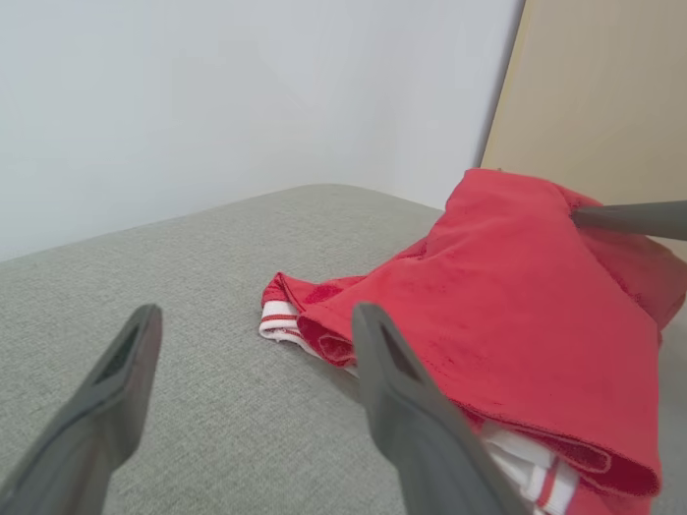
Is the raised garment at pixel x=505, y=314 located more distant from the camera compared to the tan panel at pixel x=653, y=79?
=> no
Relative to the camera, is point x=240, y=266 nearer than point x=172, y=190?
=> yes
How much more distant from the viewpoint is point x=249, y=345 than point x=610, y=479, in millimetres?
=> 44 mm
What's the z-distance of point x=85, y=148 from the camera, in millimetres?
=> 478 mm
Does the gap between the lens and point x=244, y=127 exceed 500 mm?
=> yes
